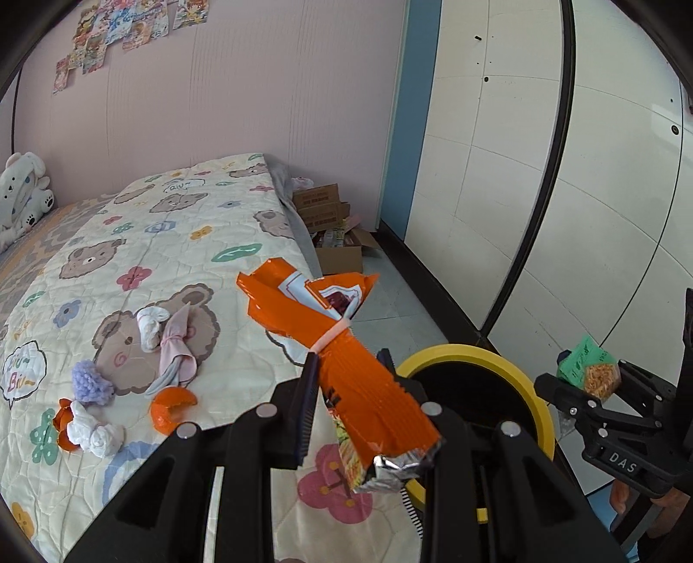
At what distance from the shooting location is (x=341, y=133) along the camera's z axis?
4.515 ft

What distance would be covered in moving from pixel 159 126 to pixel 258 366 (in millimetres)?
1612

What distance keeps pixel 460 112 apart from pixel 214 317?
112.7 cm

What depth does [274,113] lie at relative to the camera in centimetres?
120.6

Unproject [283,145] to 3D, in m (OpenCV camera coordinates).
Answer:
(-0.365, -0.867, 1.344)

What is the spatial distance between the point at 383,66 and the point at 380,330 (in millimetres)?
1515

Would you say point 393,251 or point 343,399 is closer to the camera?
point 343,399

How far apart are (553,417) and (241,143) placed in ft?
6.23

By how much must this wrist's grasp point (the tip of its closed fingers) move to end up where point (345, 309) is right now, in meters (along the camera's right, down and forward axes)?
(0.000, -0.027, 0.016)

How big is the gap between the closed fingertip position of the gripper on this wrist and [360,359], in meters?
0.04

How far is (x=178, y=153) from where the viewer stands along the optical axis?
3.835ft

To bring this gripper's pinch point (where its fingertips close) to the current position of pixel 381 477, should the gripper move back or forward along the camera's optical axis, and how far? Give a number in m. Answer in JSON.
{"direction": "back", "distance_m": 0.067}

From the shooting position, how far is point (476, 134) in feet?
2.59

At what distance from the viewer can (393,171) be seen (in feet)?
4.86

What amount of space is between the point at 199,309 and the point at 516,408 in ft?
1.72

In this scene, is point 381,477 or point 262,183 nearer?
point 381,477

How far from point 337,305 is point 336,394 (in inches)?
2.65

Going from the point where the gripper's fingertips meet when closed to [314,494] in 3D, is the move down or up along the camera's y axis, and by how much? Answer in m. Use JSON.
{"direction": "down", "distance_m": 0.143}

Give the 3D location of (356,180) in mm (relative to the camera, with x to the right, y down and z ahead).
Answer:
(61, -730, 1594)

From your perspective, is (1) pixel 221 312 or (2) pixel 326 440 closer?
(2) pixel 326 440

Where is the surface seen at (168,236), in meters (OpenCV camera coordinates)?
(-0.458, -0.150, 0.562)

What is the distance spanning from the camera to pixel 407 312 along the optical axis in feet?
4.28

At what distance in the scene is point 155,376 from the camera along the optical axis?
0.26 meters

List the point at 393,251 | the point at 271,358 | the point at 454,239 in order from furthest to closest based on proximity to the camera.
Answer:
the point at 393,251, the point at 454,239, the point at 271,358

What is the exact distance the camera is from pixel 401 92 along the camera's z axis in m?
1.21

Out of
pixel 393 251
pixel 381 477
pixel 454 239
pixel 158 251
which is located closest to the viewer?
pixel 381 477

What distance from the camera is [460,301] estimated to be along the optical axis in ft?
3.43
